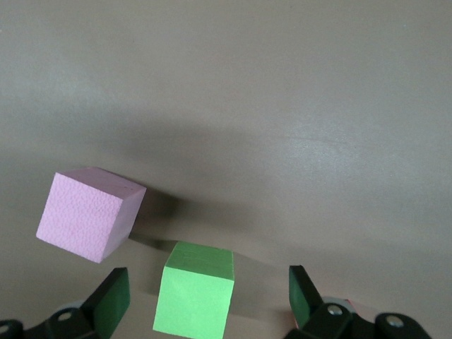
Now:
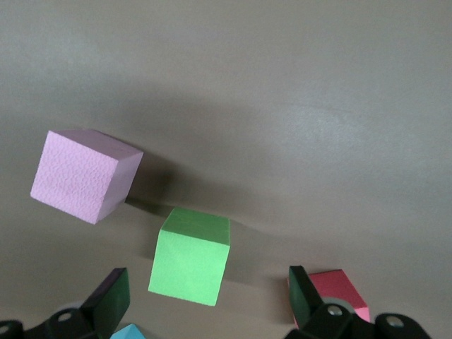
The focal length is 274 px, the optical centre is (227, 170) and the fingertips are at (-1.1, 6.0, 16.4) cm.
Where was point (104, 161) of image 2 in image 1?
[109, 201]
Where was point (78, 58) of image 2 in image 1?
[83, 101]
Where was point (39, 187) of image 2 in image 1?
[45, 228]
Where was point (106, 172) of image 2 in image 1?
[111, 211]
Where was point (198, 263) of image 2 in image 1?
[202, 300]
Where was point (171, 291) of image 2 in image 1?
[177, 329]
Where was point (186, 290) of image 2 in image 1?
[192, 328]
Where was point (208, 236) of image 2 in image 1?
[212, 271]
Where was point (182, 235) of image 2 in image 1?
[186, 271]
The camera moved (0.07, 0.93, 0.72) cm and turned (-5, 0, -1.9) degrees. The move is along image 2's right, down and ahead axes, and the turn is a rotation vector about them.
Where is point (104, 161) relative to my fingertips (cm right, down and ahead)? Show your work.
Match in image 1: (109, 201)
Lens distortion: small
Corrected for the turn = (109, 201) rotated by (5, 0, 1.9) degrees = (109, 173)
Disparity in y = 173 - 161 = 12 px
Pixels from centre = 173 - 170 = 3 px
Depth = (focal length * move down - pixels from centre * move ahead) / disparity = (274 * 0.93 - 3 * 0.72) / 12 = (254.82 - 2.16) / 12 = 252.66 / 12 = 21.1 cm
Right of the camera = (x - centre x) * depth / focal length = (104 - 227) * 21.1 / 274 = -9.5 cm
Down from the camera = (y - centre y) * depth / focal length = (161 - 170) * 21.1 / 274 = -0.7 cm
From the fingertips = (right, down, depth) - fingertips = (-9.5, -0.7, 21.1) - (-1.1, 6.0, 16.4) = (-8.4, -6.7, 4.7) cm
Is that point where the fingertips would close? no
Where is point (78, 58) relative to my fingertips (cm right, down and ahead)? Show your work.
Match in image 1: (83, 101)
Lens distortion: small
Corrected for the turn = (83, 101) rotated by (5, 0, 1.9) degrees = (82, 70)
Disparity in y = 70 - 58 = 12 px
Pixels from centre = 70 - 170 = -100 px
Depth = (focal length * move down - pixels from centre * move ahead) / disparity = (274 * 0.93 - (-100) * 0.72) / 12 = (254.82 - (-72)) / 12 = 326.82 / 12 = 27.2 cm
Right of the camera ~ -15.0 cm
Down from the camera ~ -11.3 cm
From the fingertips = (right, down, depth) - fingertips = (-15.0, -11.3, 27.2) - (-1.1, 6.0, 16.4) = (-13.9, -17.3, 10.8) cm
Is that point where the fingertips would close? no
